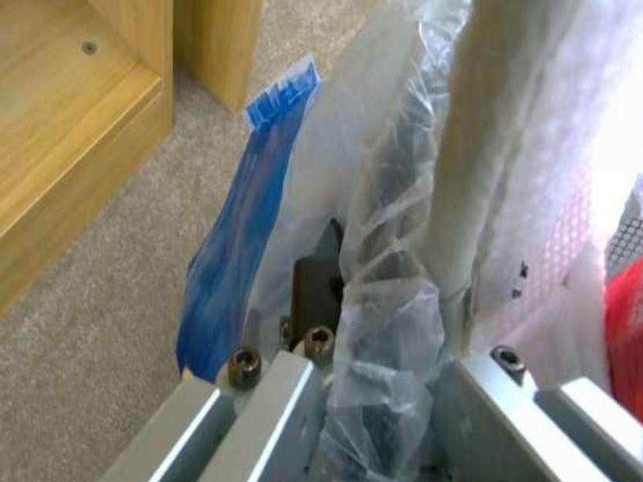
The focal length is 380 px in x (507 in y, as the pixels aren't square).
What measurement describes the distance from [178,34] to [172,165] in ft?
0.467

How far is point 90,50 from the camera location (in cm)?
39.9

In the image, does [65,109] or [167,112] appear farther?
[167,112]

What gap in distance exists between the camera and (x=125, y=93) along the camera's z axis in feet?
1.302

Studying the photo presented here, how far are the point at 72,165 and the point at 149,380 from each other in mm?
181

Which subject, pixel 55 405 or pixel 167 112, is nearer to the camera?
pixel 55 405

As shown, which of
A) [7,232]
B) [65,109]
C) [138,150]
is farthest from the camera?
[138,150]

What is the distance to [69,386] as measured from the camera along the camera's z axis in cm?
36.4

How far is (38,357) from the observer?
0.363m

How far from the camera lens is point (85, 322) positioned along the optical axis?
0.389m

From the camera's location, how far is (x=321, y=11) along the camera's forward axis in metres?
0.729

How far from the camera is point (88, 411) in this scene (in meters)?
0.363

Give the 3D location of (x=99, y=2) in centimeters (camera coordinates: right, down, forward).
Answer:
(-24.8, -20.0, 41.1)

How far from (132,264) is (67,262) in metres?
0.065

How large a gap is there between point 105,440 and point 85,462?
0.070 feet

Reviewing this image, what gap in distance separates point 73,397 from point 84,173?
0.171 metres

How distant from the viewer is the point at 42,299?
38.1 centimetres

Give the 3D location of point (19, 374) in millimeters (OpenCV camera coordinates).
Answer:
(-298, 99, 353)

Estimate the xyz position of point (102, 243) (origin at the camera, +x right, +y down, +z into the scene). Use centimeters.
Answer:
(-25.3, 0.2, 42.2)

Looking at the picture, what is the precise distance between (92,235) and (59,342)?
96mm

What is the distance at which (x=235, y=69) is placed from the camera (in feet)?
1.656

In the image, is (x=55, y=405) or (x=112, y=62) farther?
(x=112, y=62)

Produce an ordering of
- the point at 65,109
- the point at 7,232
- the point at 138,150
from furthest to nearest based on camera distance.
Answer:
the point at 138,150 > the point at 65,109 > the point at 7,232
